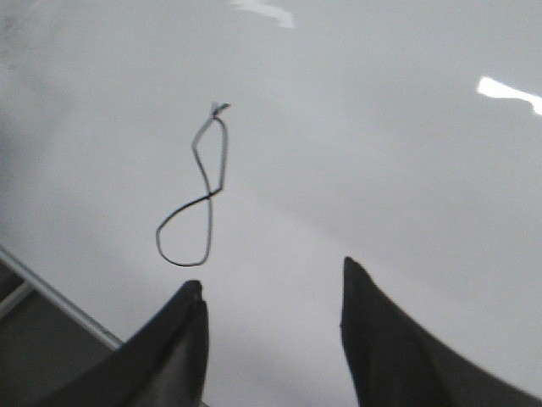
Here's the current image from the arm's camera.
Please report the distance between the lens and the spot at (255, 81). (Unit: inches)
That's 13 in.

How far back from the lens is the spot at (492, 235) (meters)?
I'd say 0.27 m.

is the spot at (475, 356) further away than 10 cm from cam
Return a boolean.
True

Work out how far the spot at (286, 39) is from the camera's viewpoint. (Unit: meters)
Approximately 0.32 m.

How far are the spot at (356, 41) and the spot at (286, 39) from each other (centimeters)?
The distance is about 6 cm.

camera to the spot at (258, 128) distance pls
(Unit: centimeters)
34 cm or so.

